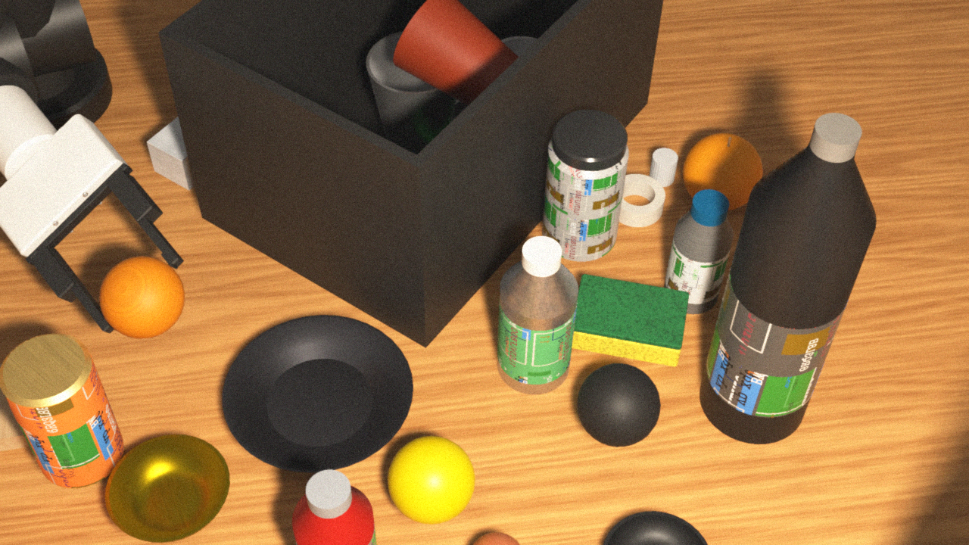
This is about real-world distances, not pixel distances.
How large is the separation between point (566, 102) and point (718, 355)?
0.868 ft

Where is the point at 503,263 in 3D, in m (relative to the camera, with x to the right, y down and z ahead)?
(0.018, -0.009, 1.137)

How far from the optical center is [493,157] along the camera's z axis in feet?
3.309

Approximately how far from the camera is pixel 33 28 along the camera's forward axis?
114.3 cm

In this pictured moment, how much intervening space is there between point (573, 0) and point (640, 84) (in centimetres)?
10.6

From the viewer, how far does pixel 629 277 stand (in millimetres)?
1129

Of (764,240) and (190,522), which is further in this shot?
(190,522)

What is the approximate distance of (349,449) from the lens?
0.996 m

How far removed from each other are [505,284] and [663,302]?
6.53 inches

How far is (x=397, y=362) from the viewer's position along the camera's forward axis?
3.419 feet

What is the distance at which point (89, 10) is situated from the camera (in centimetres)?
135.9

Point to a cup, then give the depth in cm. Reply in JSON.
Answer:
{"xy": [452, 50], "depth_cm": 109.0}

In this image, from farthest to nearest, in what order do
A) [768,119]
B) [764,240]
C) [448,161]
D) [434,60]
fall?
[768,119] > [434,60] > [448,161] > [764,240]

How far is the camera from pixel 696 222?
3.390ft

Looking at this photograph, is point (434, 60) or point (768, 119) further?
point (768, 119)

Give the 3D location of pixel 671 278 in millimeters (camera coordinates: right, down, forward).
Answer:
(163, 5, 1086)

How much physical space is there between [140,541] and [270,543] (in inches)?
3.91

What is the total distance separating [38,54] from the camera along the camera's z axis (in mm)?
1164
